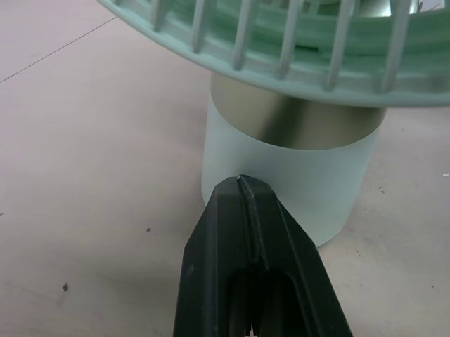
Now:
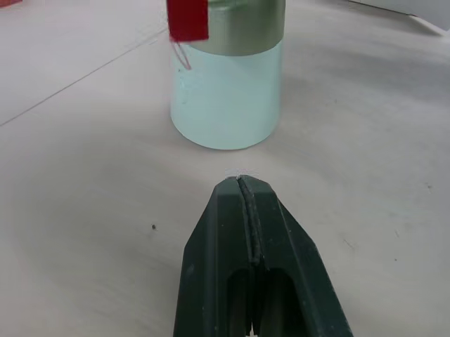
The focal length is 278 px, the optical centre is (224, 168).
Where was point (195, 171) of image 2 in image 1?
[118, 205]
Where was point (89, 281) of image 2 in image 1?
out of view
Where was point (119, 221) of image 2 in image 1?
[11, 290]
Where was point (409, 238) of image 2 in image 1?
[370, 254]
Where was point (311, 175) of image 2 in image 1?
hidden
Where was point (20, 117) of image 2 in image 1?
out of view
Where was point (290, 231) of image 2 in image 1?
on the gripper
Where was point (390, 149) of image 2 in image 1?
hidden
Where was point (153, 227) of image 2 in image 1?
[61, 290]
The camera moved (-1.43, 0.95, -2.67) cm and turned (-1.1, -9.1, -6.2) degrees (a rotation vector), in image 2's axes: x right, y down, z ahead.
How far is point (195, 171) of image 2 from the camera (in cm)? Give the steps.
Same point in image 1: (118, 205)
Lens distortion: small
Without the rotation = (118, 205) rotated by (1.1, 9.1, 6.2) degrees = (163, 189)
Parallax in x = 163 − 195 = -32 px
Pixels from centre = 163 − 224 = -61 px
Depth = (focal length × move right − pixels from centre × move ahead) ÷ parallax = (278 × (-1.43) − (-61) × (-2.67)) ÷ (-32) = (-397.54 − 162.87) ÷ (-32) = -560.41 ÷ (-32) = 17.5 cm
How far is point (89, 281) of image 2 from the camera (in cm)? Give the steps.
Same point in image 1: out of view, so can't triangulate
Estimated depth ≈ 12.9 cm
